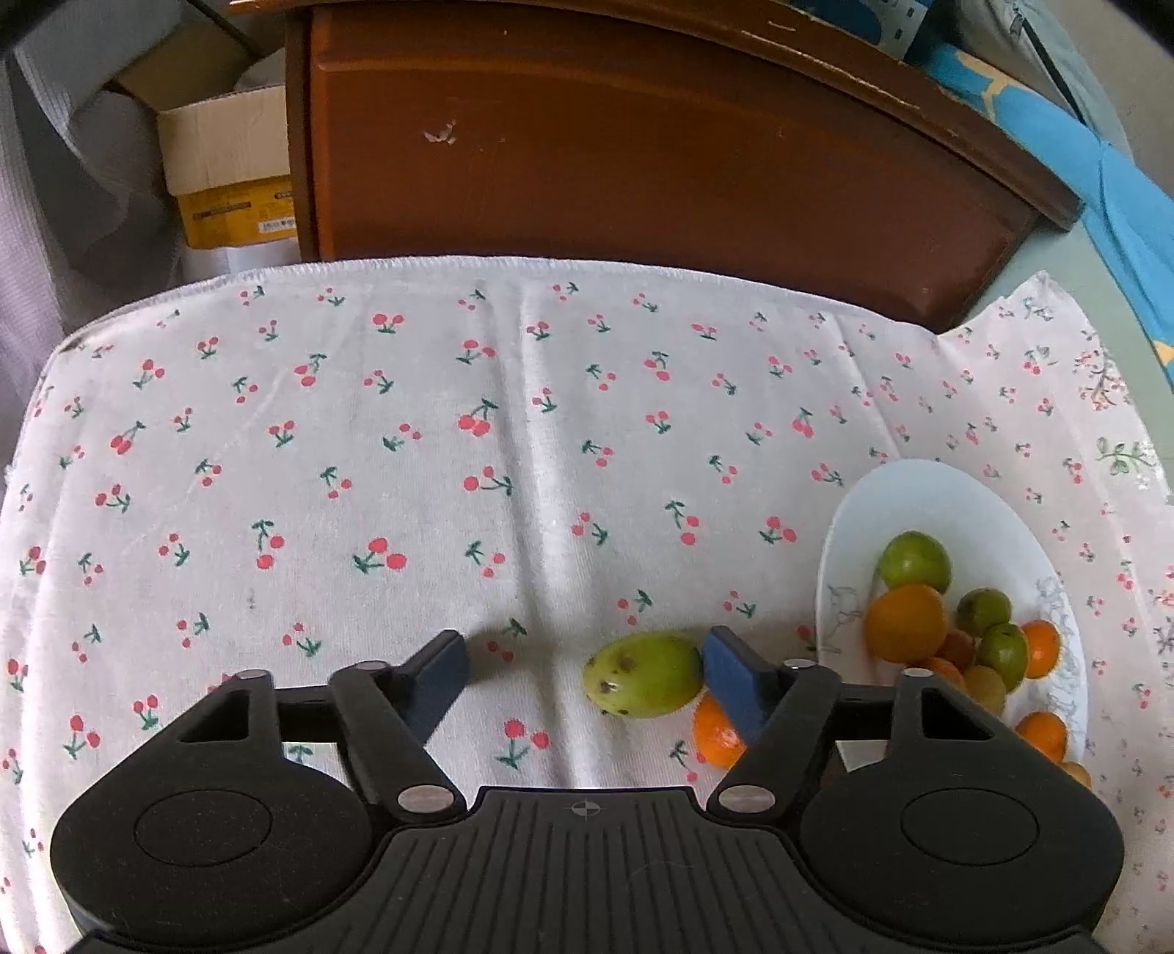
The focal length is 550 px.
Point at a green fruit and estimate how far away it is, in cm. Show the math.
Position in the image: (641, 675)
Edges: (635, 634), (649, 719)
Apparent size = √((649 - 635)² + (719 - 634)²) = 86 px
Physical size ≈ 2.6 cm
Distance from the camera = focal length × physical size / apparent size = 550 × 2.6 / 86 = 16.6 cm
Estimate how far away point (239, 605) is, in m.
0.152
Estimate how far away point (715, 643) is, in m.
0.143
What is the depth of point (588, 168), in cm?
22.2
